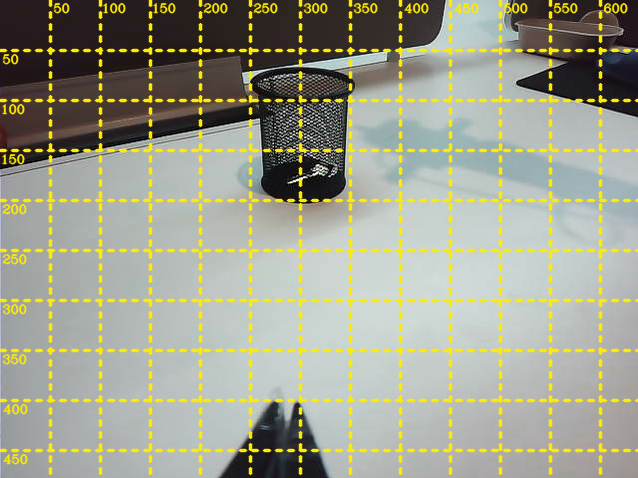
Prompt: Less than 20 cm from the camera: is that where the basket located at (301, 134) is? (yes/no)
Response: no

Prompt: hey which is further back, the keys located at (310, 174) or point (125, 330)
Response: keys located at (310, 174)

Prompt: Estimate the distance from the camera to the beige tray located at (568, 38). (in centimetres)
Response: 83.2

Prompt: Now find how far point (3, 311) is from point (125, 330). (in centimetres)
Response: 8.7

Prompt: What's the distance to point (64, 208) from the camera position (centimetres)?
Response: 39.9

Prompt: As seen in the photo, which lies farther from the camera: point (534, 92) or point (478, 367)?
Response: point (534, 92)

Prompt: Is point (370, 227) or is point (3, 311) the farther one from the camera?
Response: point (370, 227)

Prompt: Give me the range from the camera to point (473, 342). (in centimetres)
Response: 28.1

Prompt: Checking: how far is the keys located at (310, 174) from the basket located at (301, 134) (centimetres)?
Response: 3.8

